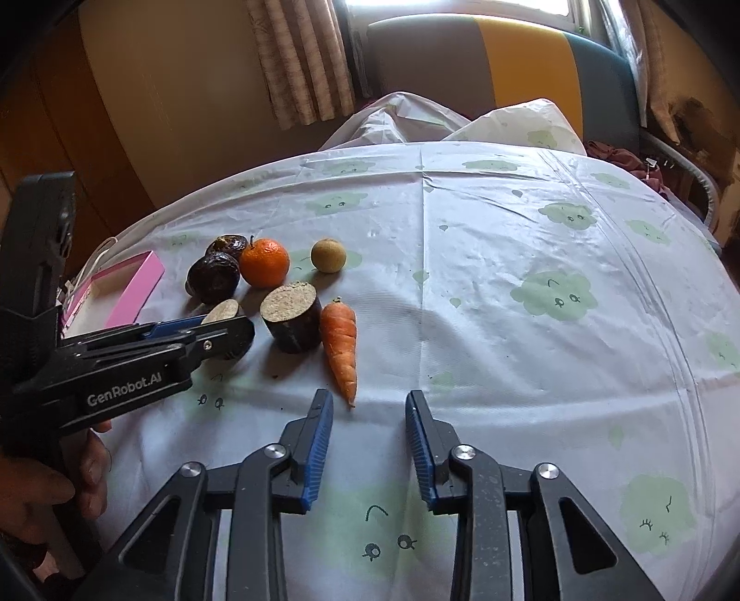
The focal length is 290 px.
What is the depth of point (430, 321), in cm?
16.1
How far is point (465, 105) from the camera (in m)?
0.699
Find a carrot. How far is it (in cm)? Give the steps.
Position in the image: (337, 324)
Endpoints: (326, 354), (356, 351)
Apparent size = sqrt((356 - 326)**2 + (354 - 351)**2) = 30 px
Physical size ~ 1.6 cm
Distance = focal length * physical size / apparent size = 290 * 1.6 / 30 = 15.5 cm
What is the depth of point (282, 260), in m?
0.197
